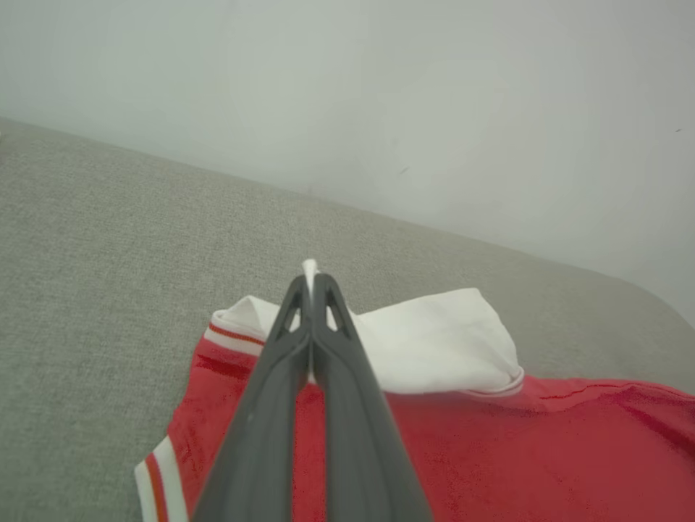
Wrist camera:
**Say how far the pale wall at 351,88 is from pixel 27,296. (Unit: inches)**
Approximately 15.8 in.

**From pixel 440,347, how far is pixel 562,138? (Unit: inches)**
Roughly 20.1 in.

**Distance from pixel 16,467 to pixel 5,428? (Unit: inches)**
That's roughly 0.6 in.

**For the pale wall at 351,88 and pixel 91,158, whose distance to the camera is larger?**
The pale wall at 351,88 lies farther out.

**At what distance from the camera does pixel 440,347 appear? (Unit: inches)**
Estimated at 6.4 in.

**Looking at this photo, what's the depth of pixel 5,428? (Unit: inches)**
Roughly 4.3 in.

